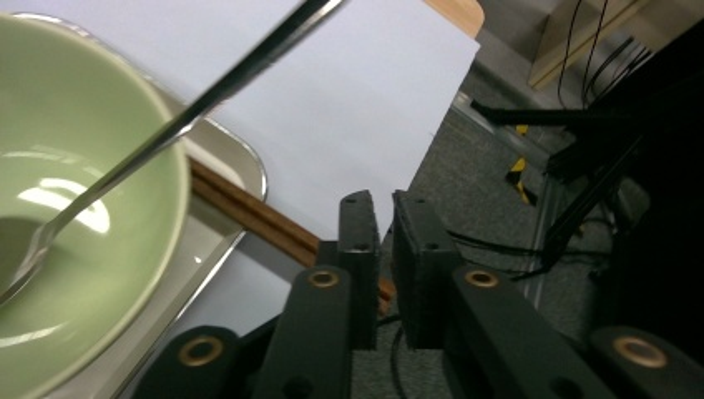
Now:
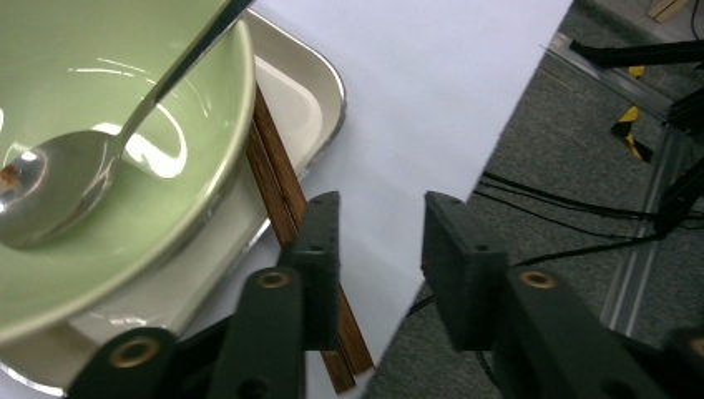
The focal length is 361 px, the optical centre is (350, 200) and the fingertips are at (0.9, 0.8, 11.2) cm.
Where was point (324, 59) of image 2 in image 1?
[247, 144]
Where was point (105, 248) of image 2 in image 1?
[29, 331]
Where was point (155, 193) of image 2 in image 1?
[81, 273]
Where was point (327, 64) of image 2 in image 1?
[250, 149]
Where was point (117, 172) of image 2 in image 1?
[44, 258]
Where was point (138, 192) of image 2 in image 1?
[63, 272]
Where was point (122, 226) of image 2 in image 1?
[46, 306]
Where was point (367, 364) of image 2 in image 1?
out of view
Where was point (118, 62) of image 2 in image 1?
[50, 148]
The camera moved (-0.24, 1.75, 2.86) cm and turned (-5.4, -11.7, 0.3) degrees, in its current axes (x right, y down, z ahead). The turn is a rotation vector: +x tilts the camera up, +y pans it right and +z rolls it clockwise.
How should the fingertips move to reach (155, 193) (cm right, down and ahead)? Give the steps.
In image 1: (81, 273)
Lens distortion: small
Without the rotation = (81, 273) rotated by (5.4, 11.7, -0.3) degrees = (185, 233)
Disparity in y = 233 − 193 = 40 px
Pixels from centre = 233 − 200 = 33 px
Depth = (focal length × move down − pixels from centre × move ahead) ÷ disparity = (361 × 1.75 − 33 × 2.86) ÷ 40 = (631.75 − 94.38) ÷ 40 = 537.37 ÷ 40 = 13.4 cm
Right of the camera = (x − centre x) × depth ÷ focal length = (155 − 350) × 13.4 ÷ 361 = -7.2 cm
Down from the camera = (y − centre y) × depth ÷ focal length = (193 − 200) × 13.4 ÷ 361 = -0.3 cm
From the fingertips = (right, down, depth) − fingertips = (-7.2, -0.3, 13.4) − (0.9, 0.8, 11.2) = (-8.1, -1.1, 2.2) cm
Would the fingertips close on that exact spot? no
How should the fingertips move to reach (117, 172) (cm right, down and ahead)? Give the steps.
In image 1: (44, 258)
Lens distortion: small
Without the rotation = (44, 258) rotated by (5.4, 11.7, -0.3) degrees = (156, 219)
Disparity in y = 219 − 172 = 47 px
Pixels from centre = 219 − 200 = 19 px
Depth = (focal length × move down − pixels from centre × move ahead) ÷ disparity = (361 × 1.75 − 19 × 2.86) ÷ 47 = (631.75 − 54.34) ÷ 47 = 577.41 ÷ 47 = 12.3 cm
Right of the camera = (x − centre x) × depth ÷ focal length = (117 − 350) × 12.3 ÷ 361 = -7.9 cm
Down from the camera = (y − centre y) × depth ÷ focal length = (172 − 200) × 12.3 ÷ 361 = -1.0 cm
From the fingertips = (right, down, depth) − fingertips = (-7.9, -1.0, 12.3) − (0.9, 0.8, 11.2) = (-8.8, -1.8, 1.1) cm
Would the fingertips close on that exact spot? no
